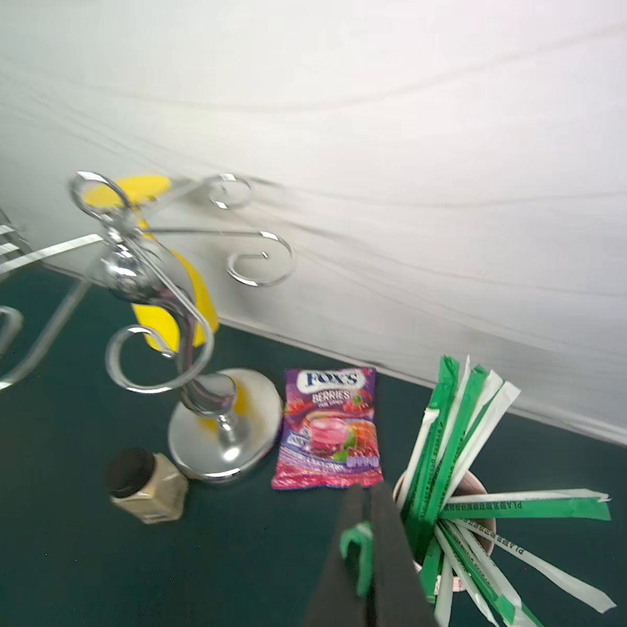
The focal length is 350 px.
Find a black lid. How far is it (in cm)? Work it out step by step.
Location: (130, 468)
Opposite edges: (113, 460), (145, 484)
Apparent span = √((145 - 113)² + (484 - 460)²) = 40 px
Real span ≈ 3.9 cm
Depth = focal length · real span / apparent span = 350 · 3.9 / 40 = 34.1 cm
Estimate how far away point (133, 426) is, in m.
0.477
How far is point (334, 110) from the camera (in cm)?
31.4
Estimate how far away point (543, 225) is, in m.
0.330
